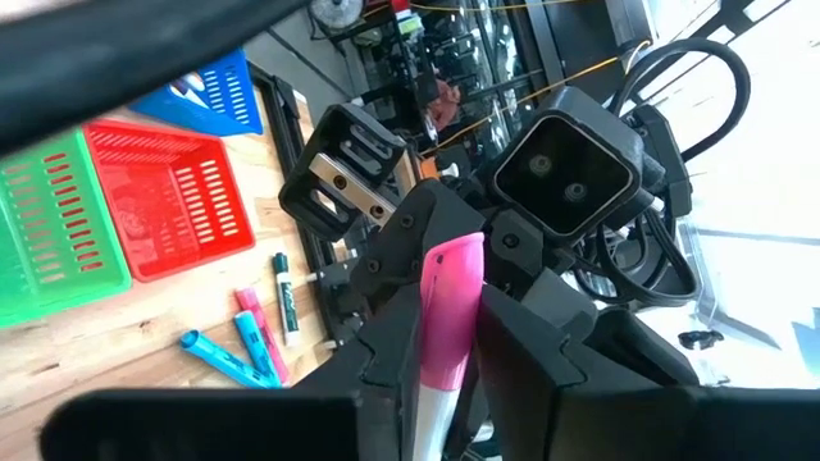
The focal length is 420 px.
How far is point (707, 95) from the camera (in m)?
2.944
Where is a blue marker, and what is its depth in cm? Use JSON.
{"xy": [246, 322], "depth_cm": 44.1}
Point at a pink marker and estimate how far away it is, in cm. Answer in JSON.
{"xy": [246, 295], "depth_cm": 46.1}
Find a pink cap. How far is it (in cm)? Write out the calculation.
Pixel: (454, 260)
Opposite edges: (451, 390), (453, 241)
Size in the image = √((453 - 451)² + (390 - 241)²) = 149 px
Real size ≈ 3.7 cm
Distance = focal length · real size / size in the image = 420 · 3.7 / 149 = 10.4 cm
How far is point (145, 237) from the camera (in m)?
0.354
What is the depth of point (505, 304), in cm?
9.2
